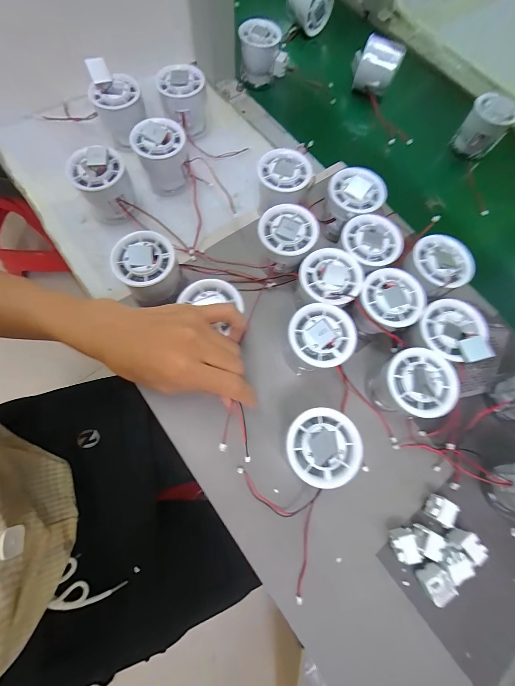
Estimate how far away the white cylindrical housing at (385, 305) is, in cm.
27.3
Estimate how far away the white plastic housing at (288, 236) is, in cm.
28.9
